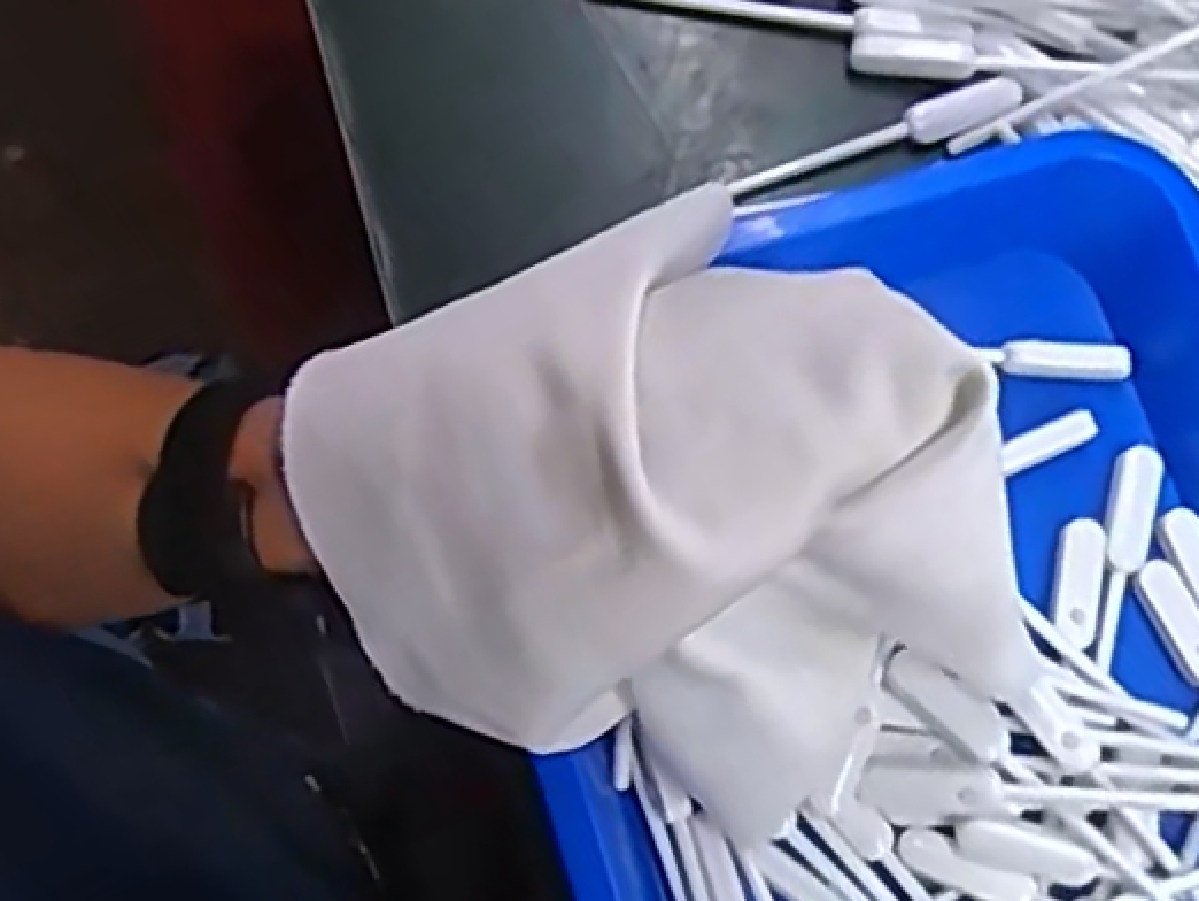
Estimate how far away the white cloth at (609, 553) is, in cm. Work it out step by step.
Edge pixels: (365, 653), (996, 376)
True size ≈ 18.7 cm
Size in pixels = √((996 − 365)² + (653 − 376)²) = 689 px
Focal length ≈ 1300 px
Depth = focal length × true size ÷ size in pixels = 1300 × 18.7 ÷ 689 = 35.3 cm
